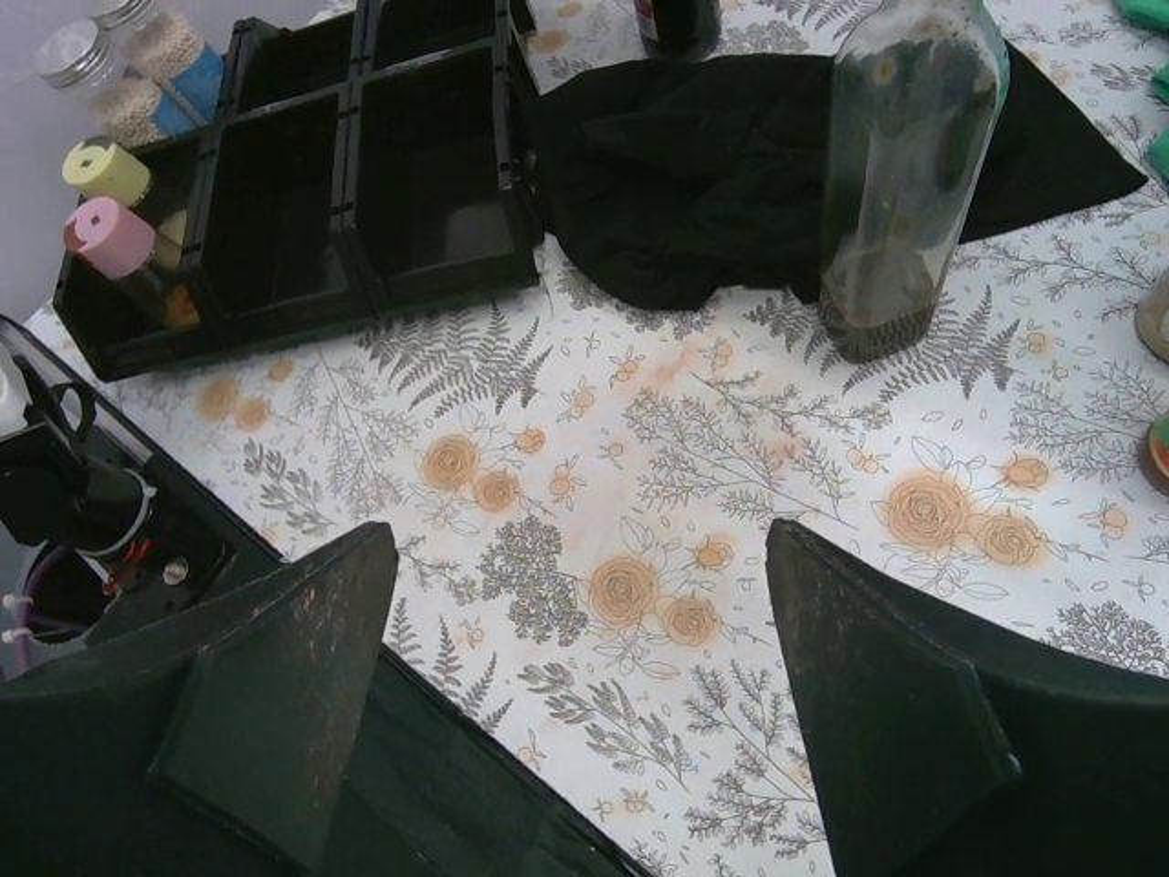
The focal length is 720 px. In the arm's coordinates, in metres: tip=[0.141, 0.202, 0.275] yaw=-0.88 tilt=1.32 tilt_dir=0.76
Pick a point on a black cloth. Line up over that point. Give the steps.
Black cloth: at (680, 172)
Where the gripper would land: (716, 687)
Error right in the image: about 0.008 m (measured parallel to the ground, though from here the point appears left of the landing spot)
Error up in the image: about 0.306 m
Image right, in the arm's axes = (cos(yaw), sin(yaw)) = (cos(-0.88), sin(-0.88)) = (0.637, -0.771)
Image up, in the arm's axes = (-sin(yaw), cos(yaw)) = (0.771, 0.637)
Move = error right * image right + error up * image up = 0.008 * (0.637, -0.771) + 0.306 * (0.771, 0.637) = (0.241, 0.189) m
Goal = tip + move = (0.141, 0.202) + (0.241, 0.189) = (0.382, 0.391) m
Distance to move = sqrt(0.241^2 + 0.189^2) = 0.306 m
Lined up to begin with (within 0.02 m)? 0.306 >= 0.02, so no
